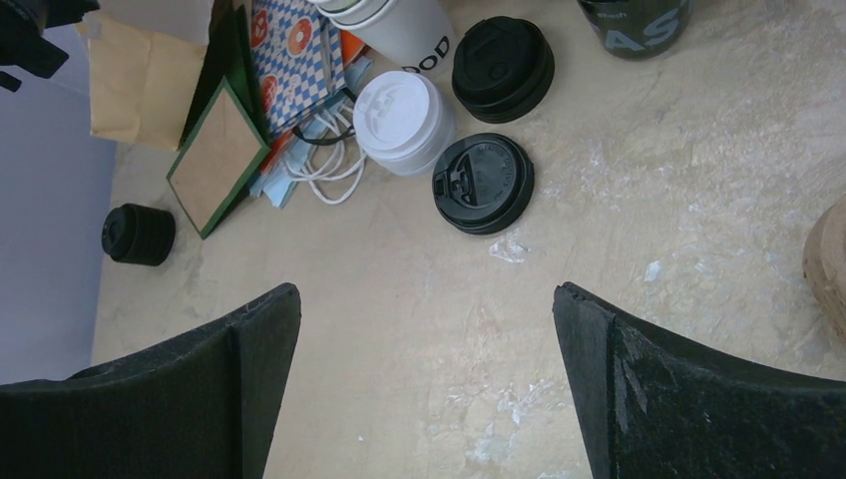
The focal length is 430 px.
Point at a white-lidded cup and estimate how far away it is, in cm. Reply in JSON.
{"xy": [403, 115], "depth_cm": 39.3}
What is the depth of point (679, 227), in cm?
30.4
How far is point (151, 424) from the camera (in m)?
0.070
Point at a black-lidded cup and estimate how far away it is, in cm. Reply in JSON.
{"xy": [638, 25], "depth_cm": 28.7}
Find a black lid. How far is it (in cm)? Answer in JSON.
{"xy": [483, 179], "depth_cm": 37.0}
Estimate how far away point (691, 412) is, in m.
0.072
